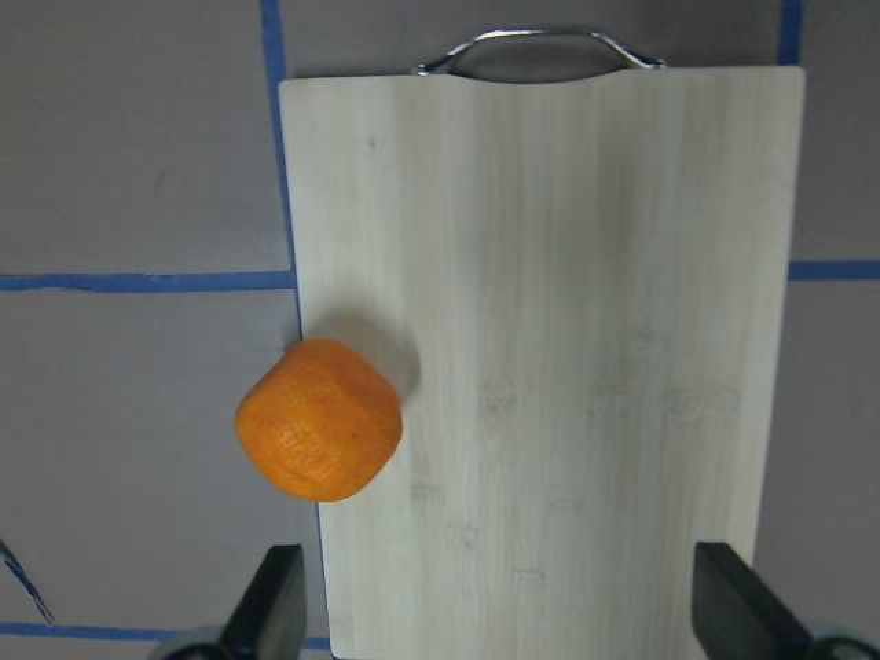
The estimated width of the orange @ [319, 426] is 6.7 cm.
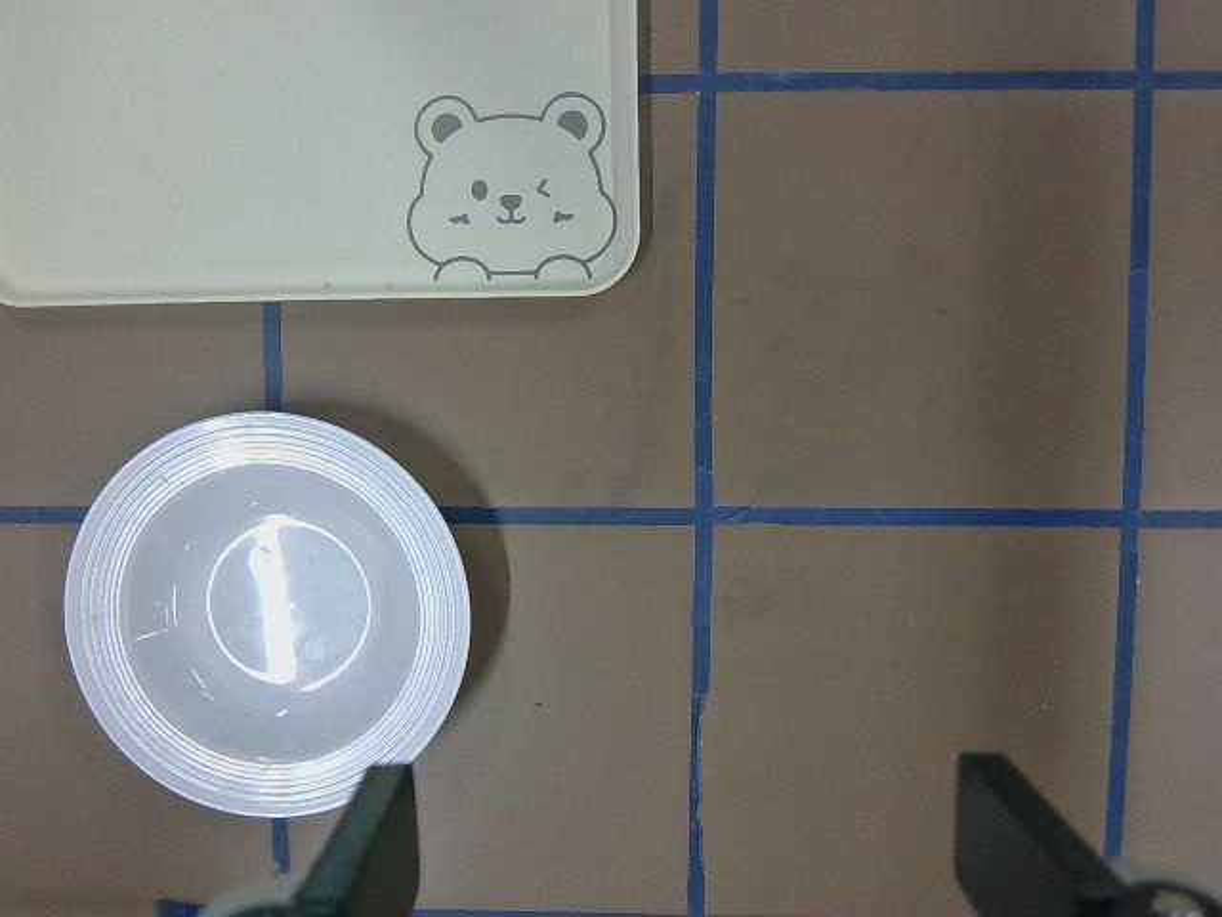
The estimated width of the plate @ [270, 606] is 22.0 cm.
